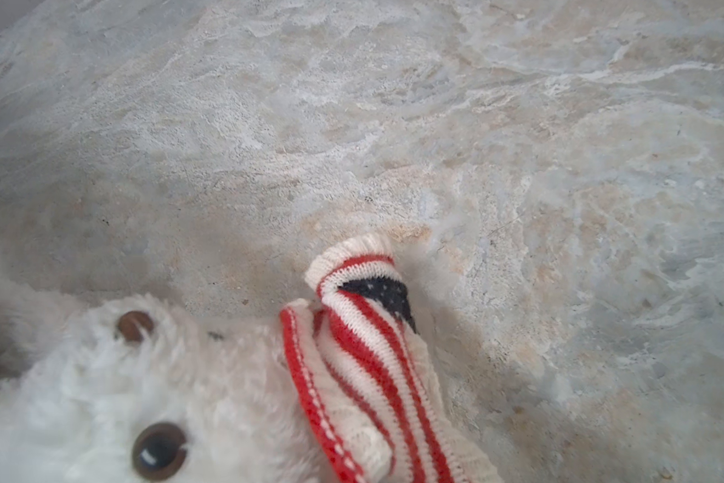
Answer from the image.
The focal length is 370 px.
The dark bead eye at pixel (160, 451) measures 15 mm across.
Seen from the camera, the red-and-white striped knit sweater at pixel (358, 357) lies at a depth of 115 mm.
From the lens, the dark bead eye at pixel (160, 451) is about 109 mm away.
